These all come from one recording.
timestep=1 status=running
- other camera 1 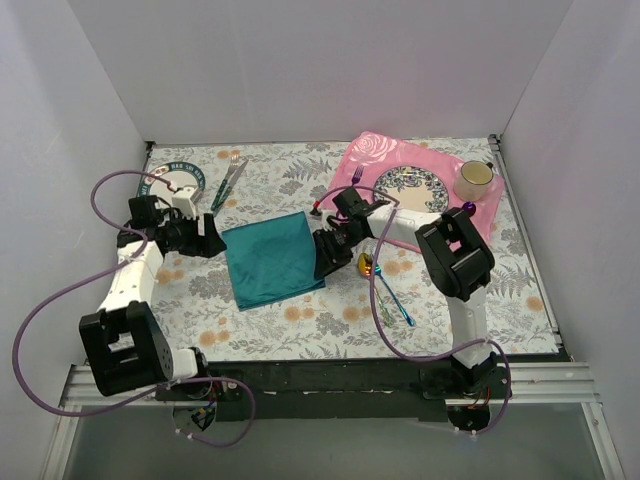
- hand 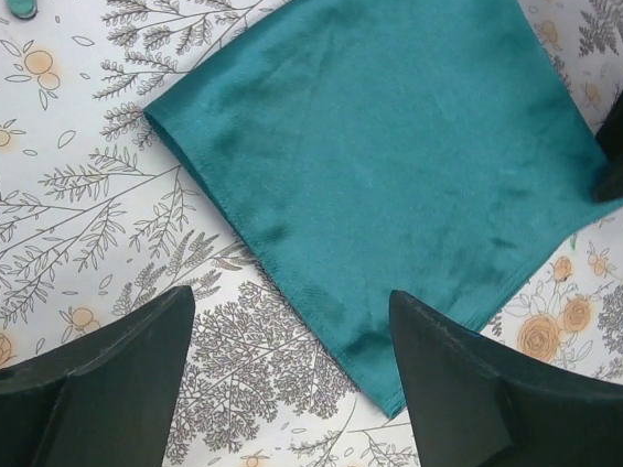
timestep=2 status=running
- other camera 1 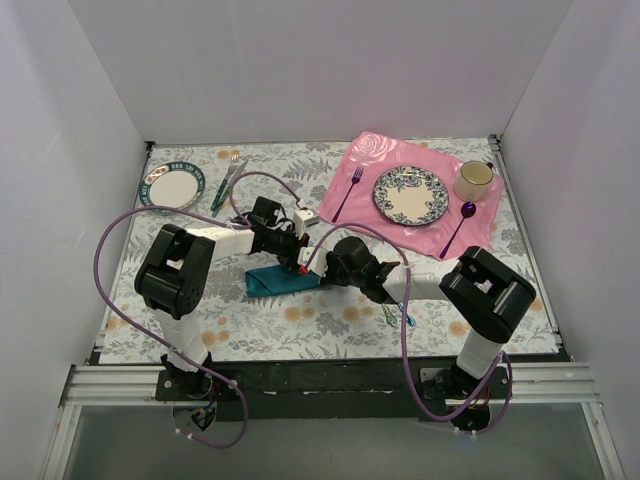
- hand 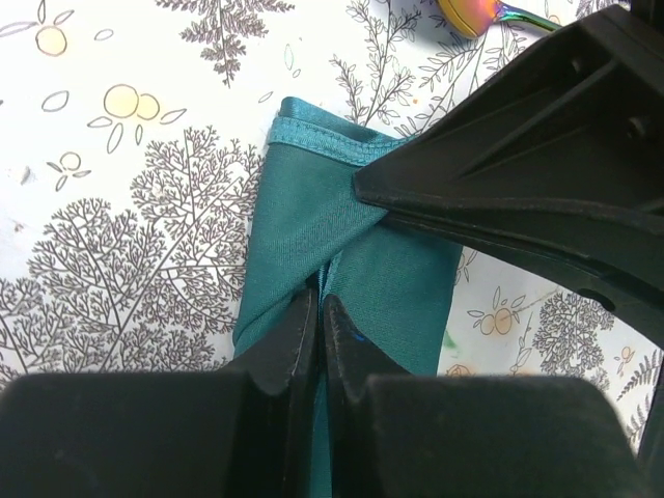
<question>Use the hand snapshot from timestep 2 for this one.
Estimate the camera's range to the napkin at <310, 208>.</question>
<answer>around 0.139 m</answer>
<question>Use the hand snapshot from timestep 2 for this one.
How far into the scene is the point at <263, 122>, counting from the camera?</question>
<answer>around 0.146 m</answer>
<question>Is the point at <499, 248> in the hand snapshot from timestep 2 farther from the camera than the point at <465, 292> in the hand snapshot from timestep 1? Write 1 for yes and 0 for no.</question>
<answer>0</answer>
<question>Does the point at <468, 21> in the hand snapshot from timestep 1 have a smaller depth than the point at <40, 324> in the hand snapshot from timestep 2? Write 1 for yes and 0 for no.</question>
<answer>0</answer>
